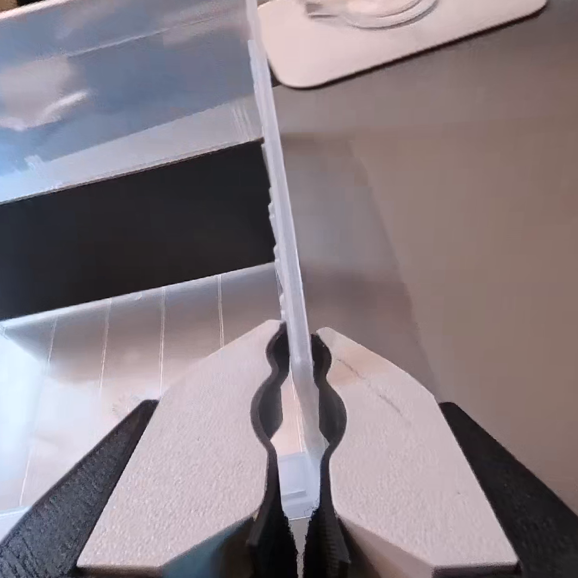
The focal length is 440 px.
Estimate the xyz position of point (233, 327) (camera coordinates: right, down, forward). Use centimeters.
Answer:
(-2.9, 2.4, 23.5)

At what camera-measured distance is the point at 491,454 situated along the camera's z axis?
76 millimetres

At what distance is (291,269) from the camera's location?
0.448 ft

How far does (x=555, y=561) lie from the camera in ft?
0.185

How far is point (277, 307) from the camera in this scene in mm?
237

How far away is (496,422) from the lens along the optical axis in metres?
0.182

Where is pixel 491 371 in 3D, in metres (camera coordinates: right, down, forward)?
(0.095, 0.040, 0.197)

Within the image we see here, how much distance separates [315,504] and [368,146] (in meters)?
0.253

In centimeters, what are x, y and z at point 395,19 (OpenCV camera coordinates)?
(8.9, -21.3, 40.3)

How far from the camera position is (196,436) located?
0.083 m

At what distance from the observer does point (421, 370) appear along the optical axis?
0.671 feet

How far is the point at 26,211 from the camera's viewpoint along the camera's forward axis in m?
0.208

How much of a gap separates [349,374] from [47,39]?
1.002 feet

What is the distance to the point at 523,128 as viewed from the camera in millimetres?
300
